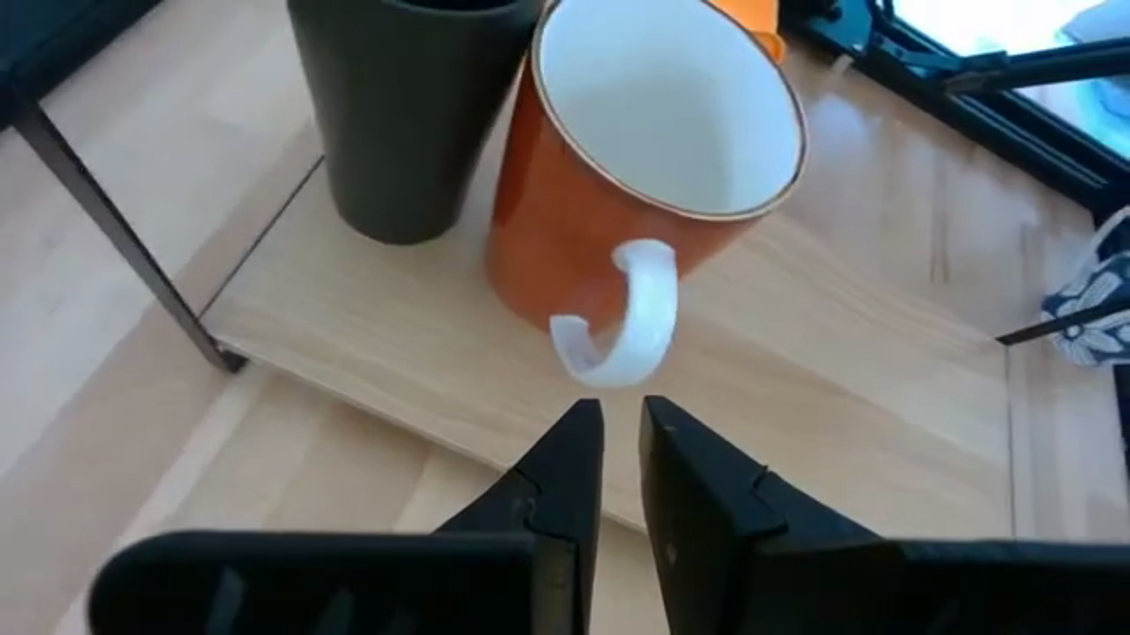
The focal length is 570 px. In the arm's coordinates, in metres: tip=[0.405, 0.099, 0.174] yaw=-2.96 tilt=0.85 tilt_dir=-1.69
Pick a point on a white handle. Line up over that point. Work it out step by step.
White handle: at (641, 256)
Spot straight below the gripper: (471, 528)
Error right in the image ≈ 0.020 m
Error up in the image ≈ 0.059 m
Image right, in the arm's axes = (cos(yaw), sin(yaw)) = (cos(-2.96), sin(-2.96)) = (-0.984, -0.181)
Image up, in the arm's axes = (-sin(yaw), cos(yaw)) = (0.181, -0.984)
Move = error right * image right + error up * image up = 0.020 * (-0.984, -0.181) + 0.059 * (0.181, -0.984) = (-0.009, -0.062) m
Target = tip + move = (0.405, 0.099) + (-0.009, -0.062) = (0.396, 0.037) m
Length of the move = sqrt((-0.009)^2 + (-0.062)^2) = 0.063 m
Lined up already (within 0.02 m)? 0.063 >= 0.02, so no
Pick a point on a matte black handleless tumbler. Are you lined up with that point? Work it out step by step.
Matte black handleless tumbler: at (410, 60)
Spot straight below the gripper: (471, 528)
Error right in the image ≈ -0.051 m
Error up in the image ≈ 0.098 m
Image right, in the arm's axes = (cos(yaw), sin(yaw)) = (cos(-2.96), sin(-2.96)) = (-0.984, -0.181)
Image up, in the arm's axes = (-sin(yaw), cos(yaw)) = (0.181, -0.984)
Move = error right * image right + error up * image up = -0.051 * (-0.984, -0.181) + 0.098 * (0.181, -0.984) = (0.068, -0.087) m
Target = tip + move = (0.405, 0.099) + (0.068, -0.087) = (0.473, 0.012) m
Length of the move = sqrt(0.068^2 + (-0.087)^2) = 0.110 m
Lined up (within 0.02 m)? 0.110 >= 0.02, so no
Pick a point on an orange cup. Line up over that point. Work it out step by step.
Orange cup: at (602, 209)
Spot straight below the gripper: (471, 528)
Error right in the image ≈ 0.007 m
Error up in the image ≈ 0.071 m
Image right, in the arm's axes = (cos(yaw), sin(yaw)) = (cos(-2.96), sin(-2.96)) = (-0.984, -0.181)
Image up, in the arm's axes = (-sin(yaw), cos(yaw)) = (0.181, -0.984)
Move = error right * image right + error up * image up = 0.007 * (-0.984, -0.181) + 0.071 * (0.181, -0.984) = (0.006, -0.071) m
Target = tip + move = (0.405, 0.099) + (0.006, -0.071) = (0.411, 0.028) m
Length of the move = sqrt(0.006^2 + (-0.071)^2) = 0.071 m
Lined up already (within 0.02 m)? 0.071 >= 0.02, so no
